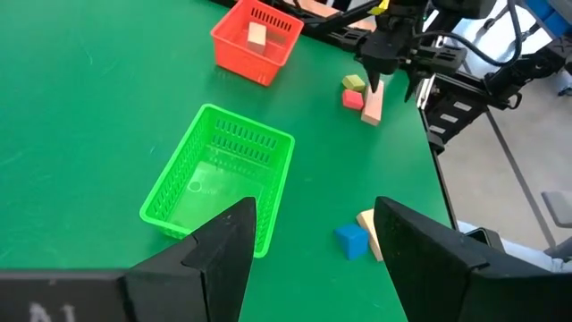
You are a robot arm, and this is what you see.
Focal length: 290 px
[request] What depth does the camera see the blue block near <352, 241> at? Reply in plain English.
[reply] From where the picture was taken, the blue block near <352, 241> is about 328 millimeters away.
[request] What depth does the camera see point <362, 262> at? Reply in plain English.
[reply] From where the picture was taken, point <362, 262> is about 334 millimeters away.
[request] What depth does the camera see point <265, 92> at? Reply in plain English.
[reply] From where the picture was taken, point <265, 92> is about 448 millimeters away.
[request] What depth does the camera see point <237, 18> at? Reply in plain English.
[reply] From where the picture was taken, point <237, 18> is about 464 millimeters away.
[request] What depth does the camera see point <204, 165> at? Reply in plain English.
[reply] From where the picture was taken, point <204, 165> is about 338 millimeters away.
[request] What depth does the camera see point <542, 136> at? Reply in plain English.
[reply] From where the picture was taken, point <542, 136> is about 1907 millimeters away.
